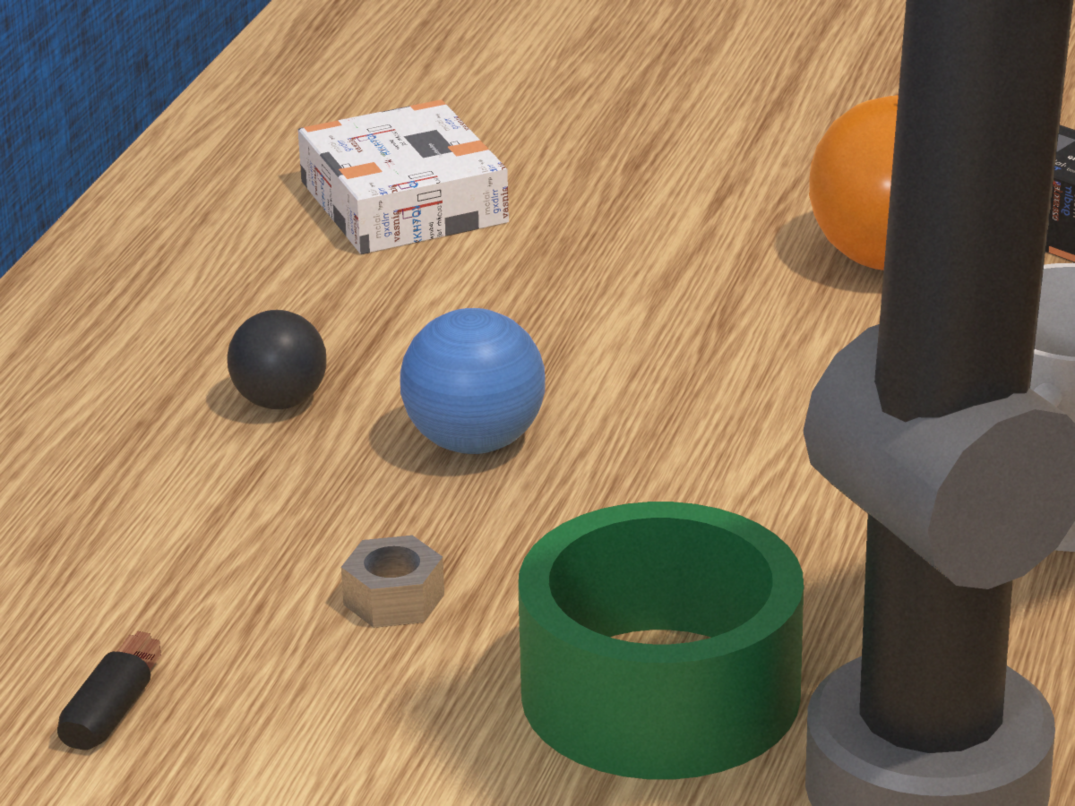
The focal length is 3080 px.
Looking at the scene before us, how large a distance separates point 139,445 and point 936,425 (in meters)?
0.409

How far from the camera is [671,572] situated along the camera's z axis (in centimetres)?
108.9

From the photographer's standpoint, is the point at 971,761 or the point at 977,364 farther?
the point at 971,761

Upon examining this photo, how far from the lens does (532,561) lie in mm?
1055

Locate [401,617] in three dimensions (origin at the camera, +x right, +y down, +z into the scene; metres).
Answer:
(-0.049, 0.077, 1.106)

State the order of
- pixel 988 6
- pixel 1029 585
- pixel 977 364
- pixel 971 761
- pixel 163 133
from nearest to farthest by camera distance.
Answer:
pixel 988 6 → pixel 977 364 → pixel 971 761 → pixel 1029 585 → pixel 163 133

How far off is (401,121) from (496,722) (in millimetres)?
419

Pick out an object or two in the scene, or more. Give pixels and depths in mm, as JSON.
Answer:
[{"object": "nut", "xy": [392, 581], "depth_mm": 1102}, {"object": "box", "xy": [403, 176], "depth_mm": 1351}]

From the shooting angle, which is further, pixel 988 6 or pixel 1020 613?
pixel 1020 613

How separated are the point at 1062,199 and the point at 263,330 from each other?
353mm

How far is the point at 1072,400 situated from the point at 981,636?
0.562 ft

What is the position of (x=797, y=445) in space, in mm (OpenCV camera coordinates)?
(102, 17, 1207)

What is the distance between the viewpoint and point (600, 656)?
1008 millimetres

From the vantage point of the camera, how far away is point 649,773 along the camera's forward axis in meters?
1.027

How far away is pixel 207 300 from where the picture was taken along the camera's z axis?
1.317m

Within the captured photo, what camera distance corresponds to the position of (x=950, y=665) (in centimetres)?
96.4

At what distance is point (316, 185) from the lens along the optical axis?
138.8 centimetres

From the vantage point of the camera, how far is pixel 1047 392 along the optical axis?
1098 mm
